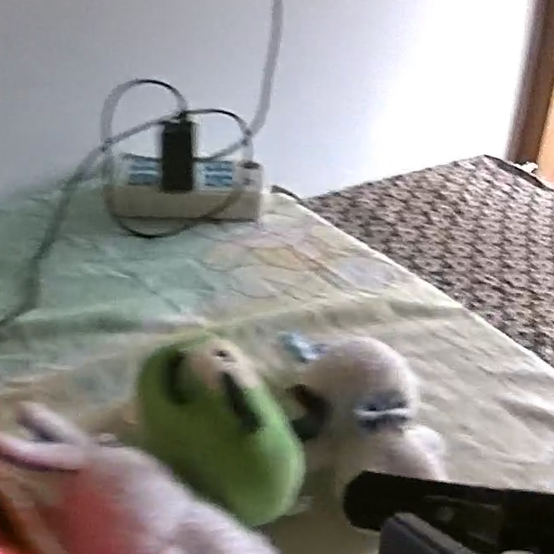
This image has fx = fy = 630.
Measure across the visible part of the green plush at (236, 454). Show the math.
Actual span ≈ 11.4 cm
Edge pixels: (158, 351), (282, 515)
Apparent span = √((282 − 158)² + (515 − 351)²) = 206 px
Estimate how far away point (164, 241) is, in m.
0.61
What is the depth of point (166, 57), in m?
0.69
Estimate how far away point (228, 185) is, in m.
0.64
